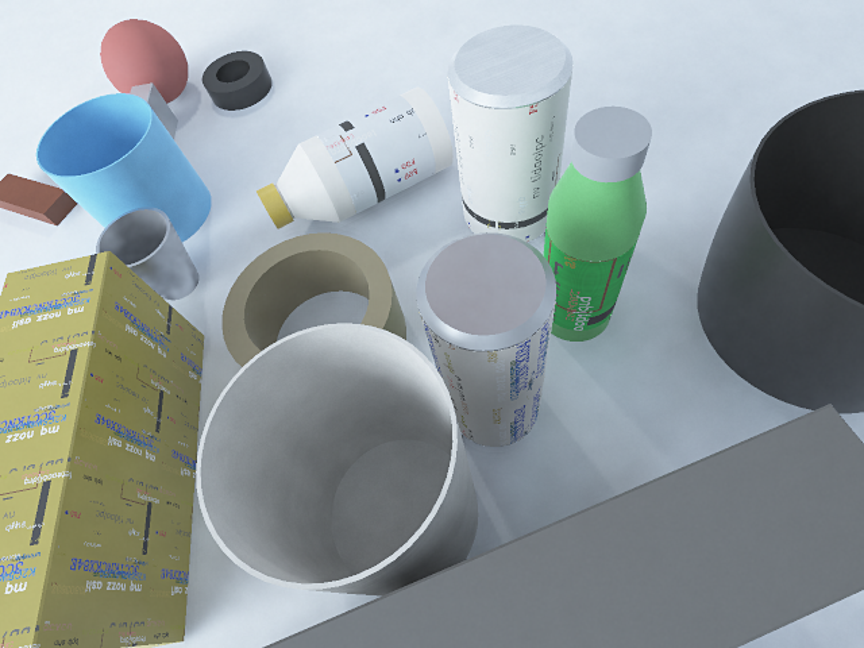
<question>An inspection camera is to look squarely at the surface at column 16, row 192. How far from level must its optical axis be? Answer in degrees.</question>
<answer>90 degrees</answer>
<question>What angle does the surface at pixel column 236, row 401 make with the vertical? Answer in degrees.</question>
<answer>0 degrees</answer>
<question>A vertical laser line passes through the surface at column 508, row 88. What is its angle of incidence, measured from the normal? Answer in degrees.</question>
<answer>1 degree</answer>
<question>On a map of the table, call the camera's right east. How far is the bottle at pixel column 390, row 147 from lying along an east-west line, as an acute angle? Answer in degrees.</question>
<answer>29 degrees</answer>
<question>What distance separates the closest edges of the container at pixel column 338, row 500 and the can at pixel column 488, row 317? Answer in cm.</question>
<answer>1.1 cm</answer>
